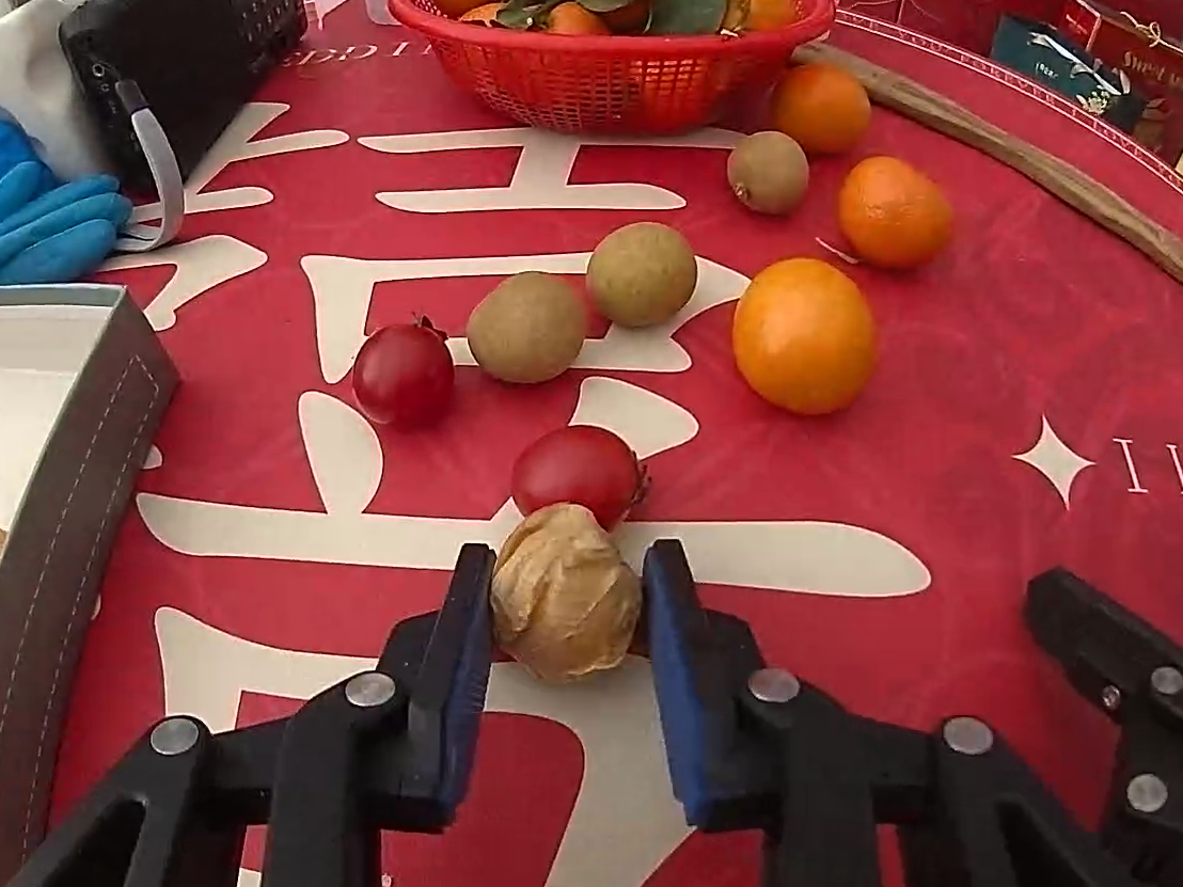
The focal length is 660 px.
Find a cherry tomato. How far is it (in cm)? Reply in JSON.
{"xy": [592, 469], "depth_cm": 12.4}
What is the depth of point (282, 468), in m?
0.15
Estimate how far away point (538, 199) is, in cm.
20.3
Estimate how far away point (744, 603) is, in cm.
12.5
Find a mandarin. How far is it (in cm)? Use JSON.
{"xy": [805, 348], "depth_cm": 13.3}
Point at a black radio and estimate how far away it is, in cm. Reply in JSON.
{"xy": [194, 25], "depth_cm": 20.3}
